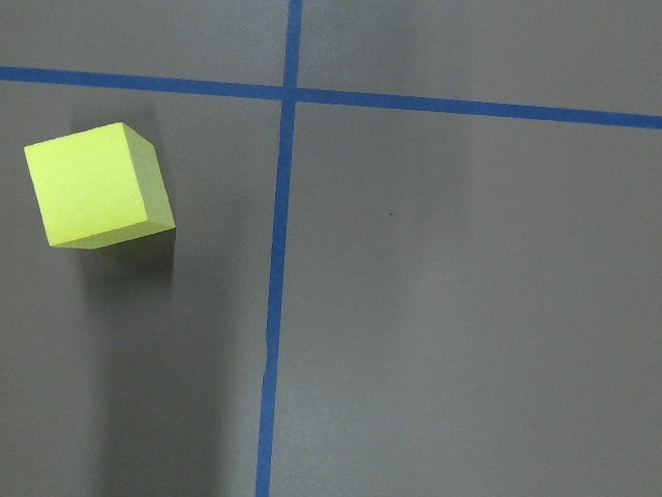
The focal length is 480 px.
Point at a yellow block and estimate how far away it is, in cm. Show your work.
Location: (98, 187)
Edges: (38, 204), (160, 171)
Size in pixels = √((160 − 38)² + (204 − 171)²) = 126 px
Physical size ≈ 7.9 cm
Depth = focal length × physical size ÷ size in pixels = 480 × 7.9 ÷ 126 = 30.1 cm
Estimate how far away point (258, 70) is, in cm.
35.0
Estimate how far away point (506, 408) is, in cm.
35.2
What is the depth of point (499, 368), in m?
0.352
